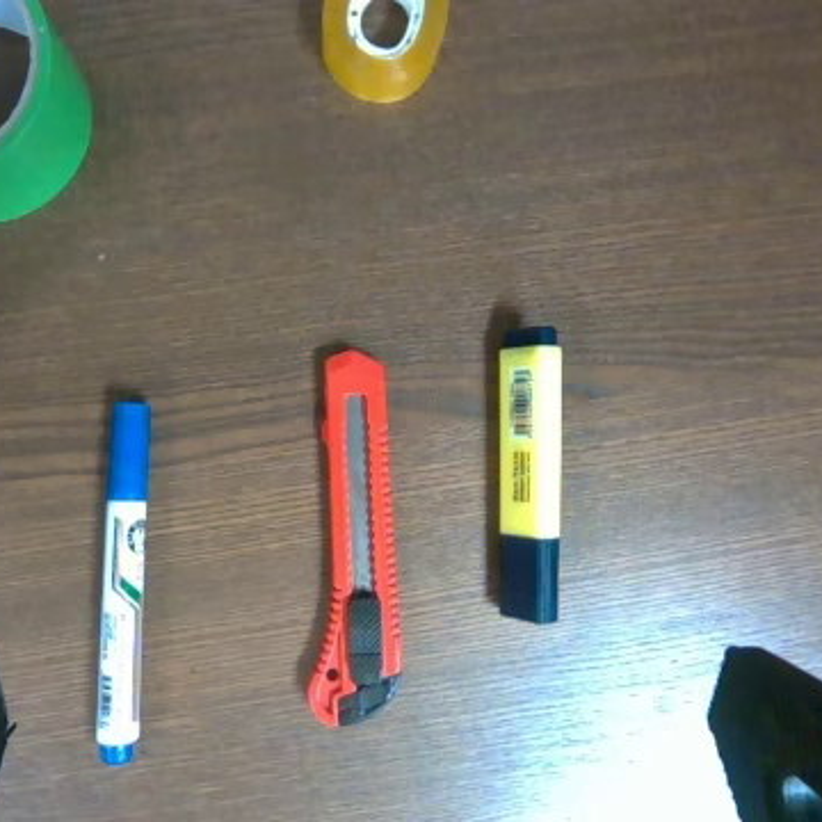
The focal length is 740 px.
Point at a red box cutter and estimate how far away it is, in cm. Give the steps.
Location: (357, 672)
Edges: (352, 721), (371, 356)
Size in the image = √((371 − 352)² + (721 − 356)²) = 365 px
True size ≈ 14.4 cm
Distance = focal length × true size ÷ size in the image = 740 × 14.4 ÷ 365 = 29.2 cm
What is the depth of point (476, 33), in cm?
31.8
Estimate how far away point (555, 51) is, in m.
0.32
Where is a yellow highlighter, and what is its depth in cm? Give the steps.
Location: (530, 368)
Edges: (530, 329), (530, 619)
Size in the image = 619 − 329 = 290 px
True size ≈ 11.4 cm
Distance = focal length × true size ÷ size in the image = 740 × 11.4 ÷ 290 = 29.1 cm
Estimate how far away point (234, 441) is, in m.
0.30
